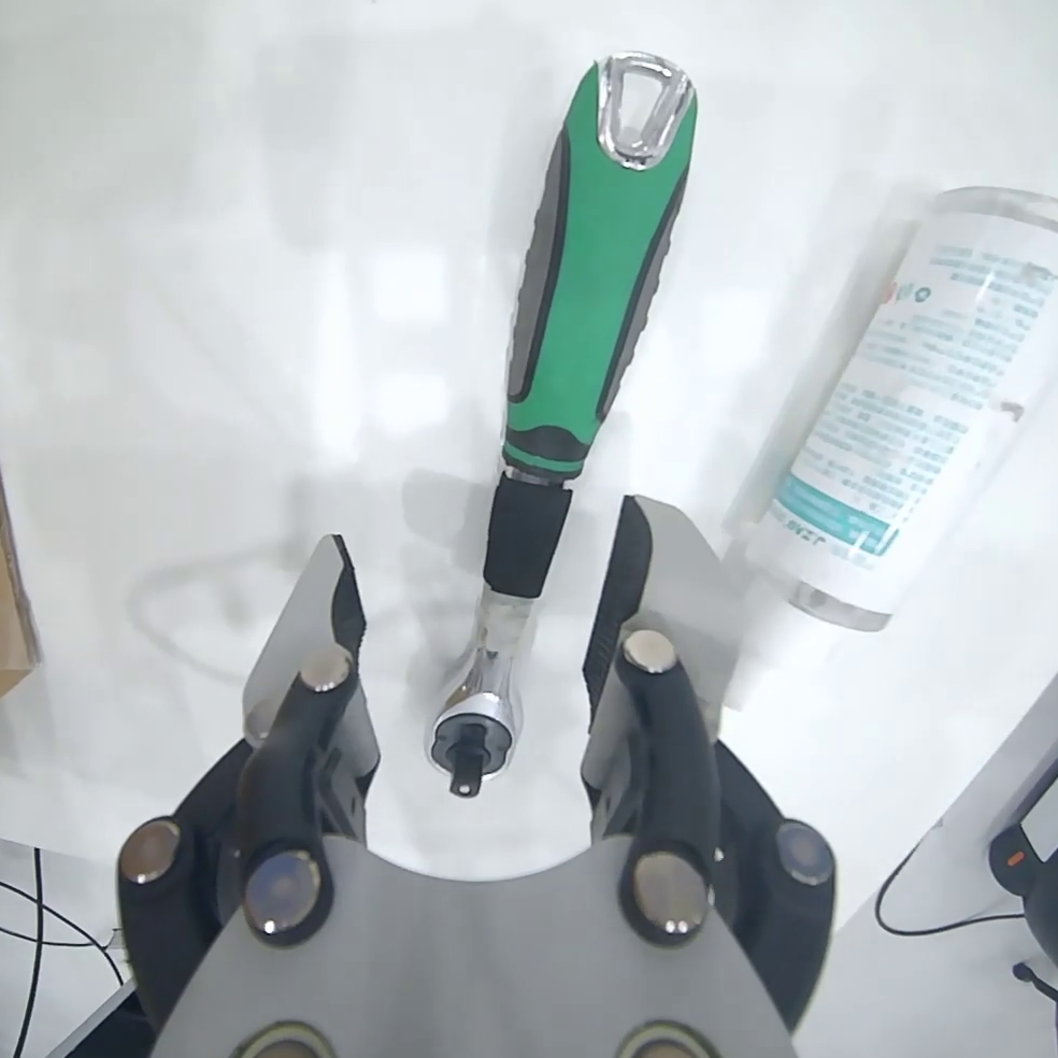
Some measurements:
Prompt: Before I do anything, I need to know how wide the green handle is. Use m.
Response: 0.029 m

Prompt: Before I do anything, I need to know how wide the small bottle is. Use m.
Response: 0.037 m

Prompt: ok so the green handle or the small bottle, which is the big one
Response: The small bottle

